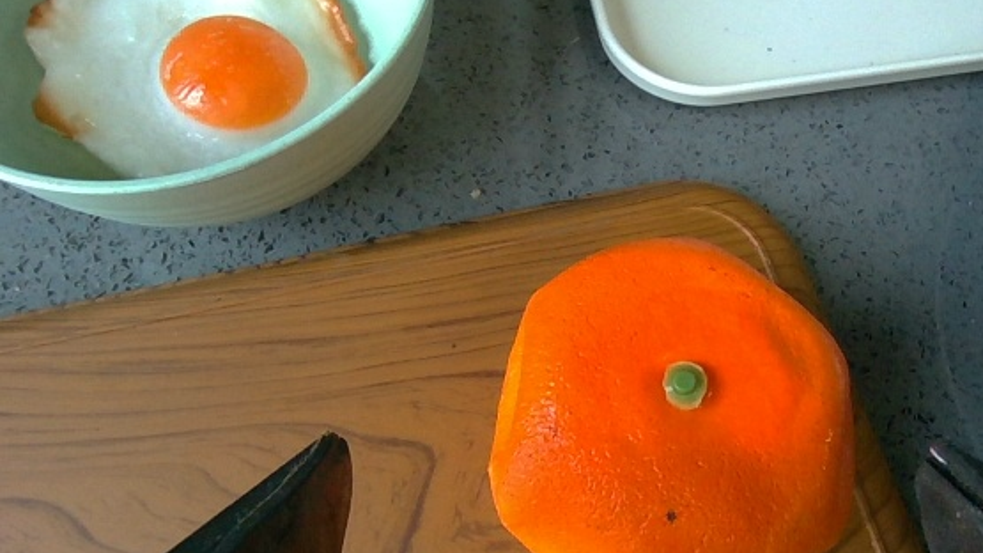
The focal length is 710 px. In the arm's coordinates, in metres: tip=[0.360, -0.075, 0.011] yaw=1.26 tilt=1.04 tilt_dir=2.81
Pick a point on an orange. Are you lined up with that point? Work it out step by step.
Orange: pixel (670, 468)
Going straight down, the gripper lands at: (616, 484)
Gap right in the image ≈ 0.009 m
Gap up in the image ≈ 0.003 m
Image right, in the arm's axes = (cos(yaw), sin(yaw)) = (cos(1.26), sin(1.26)) = (0.306, 0.952)
Image up, in the arm's axes = (-sin(yaw), cos(yaw)) = (-0.952, 0.306)
Move = gap right × image right + gap up × image up = 0.009 × (0.306, 0.952) + 0.003 × (-0.952, 0.306) = (0.000, 0.009) m
Target = tip + move = (0.360, -0.075) + (0.000, 0.009) = (0.360, -0.066) m
Length of the move = √(0.000² + 0.009²) = 0.009 m
Lined up (within 0.02 m)? 0.009 < 0.02, so yes
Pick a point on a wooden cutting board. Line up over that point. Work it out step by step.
Wooden cutting board: pixel (151, 403)
Going straight down, the gripper lands at: (616, 484)
Gap right in the image ≈ -0.105 m
Gap up in the image ≈ 0.032 m
Image right, in the arm's axes = (cos(yaw), sin(yaw)) = (cos(1.26), sin(1.26)) = (0.306, 0.952)
Image up, in the arm's axes = (-sin(yaw), cos(yaw)) = (-0.952, 0.306)
Move = gap right × image right + gap up × image up = -0.105 × (0.306, 0.952) + 0.032 × (-0.952, 0.306) = (-0.063, -0.090) m
Target = tip + move = (0.360, -0.075) + (-0.063, -0.090) = (0.297, -0.165) m
Length of the move = √((-0.063)² + (-0.090)²) = 0.110 m
Already lined up (within 0.02 m)? 0.110 ≥ 0.02, so no
